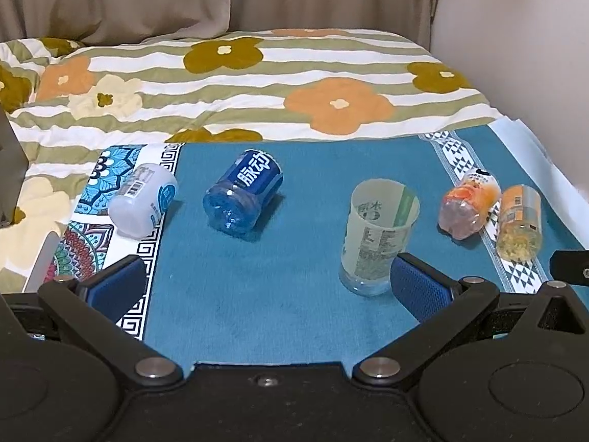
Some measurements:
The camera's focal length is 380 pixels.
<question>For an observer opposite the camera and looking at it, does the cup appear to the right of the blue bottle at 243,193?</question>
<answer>no</answer>
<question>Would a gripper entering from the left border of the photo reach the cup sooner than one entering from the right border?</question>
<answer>no</answer>
